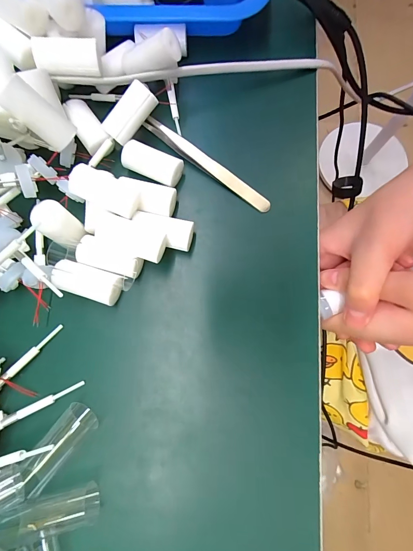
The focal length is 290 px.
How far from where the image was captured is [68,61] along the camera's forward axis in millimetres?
193

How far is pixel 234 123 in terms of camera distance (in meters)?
0.26

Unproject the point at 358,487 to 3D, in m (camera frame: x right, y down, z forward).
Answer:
(0.441, 0.617, 0.844)

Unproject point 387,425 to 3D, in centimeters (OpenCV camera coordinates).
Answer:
(19.2, 15.9, 30.8)

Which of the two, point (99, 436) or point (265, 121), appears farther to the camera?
point (265, 121)

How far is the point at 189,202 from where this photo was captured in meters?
0.21

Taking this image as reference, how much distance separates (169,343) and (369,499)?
102.3 centimetres

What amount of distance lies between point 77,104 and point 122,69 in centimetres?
4.1

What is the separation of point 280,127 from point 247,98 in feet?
0.14

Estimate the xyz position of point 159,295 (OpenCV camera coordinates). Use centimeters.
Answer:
(-3.3, 1.4, 20.1)

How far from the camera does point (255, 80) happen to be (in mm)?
230

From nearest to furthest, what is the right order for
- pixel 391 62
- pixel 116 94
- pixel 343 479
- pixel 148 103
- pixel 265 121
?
pixel 148 103 < pixel 116 94 < pixel 265 121 < pixel 343 479 < pixel 391 62

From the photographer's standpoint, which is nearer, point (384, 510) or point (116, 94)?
point (116, 94)

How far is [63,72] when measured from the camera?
194mm

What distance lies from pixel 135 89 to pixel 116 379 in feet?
0.63

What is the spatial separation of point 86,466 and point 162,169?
0.651ft

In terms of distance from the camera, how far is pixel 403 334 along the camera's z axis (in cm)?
17.6

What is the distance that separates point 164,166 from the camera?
208mm

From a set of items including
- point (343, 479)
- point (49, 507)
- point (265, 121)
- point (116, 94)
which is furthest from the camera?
point (343, 479)

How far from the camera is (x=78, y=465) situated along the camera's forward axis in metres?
0.18

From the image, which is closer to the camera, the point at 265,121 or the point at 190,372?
the point at 190,372

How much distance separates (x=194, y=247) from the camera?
0.21 meters

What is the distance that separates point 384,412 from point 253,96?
0.34m
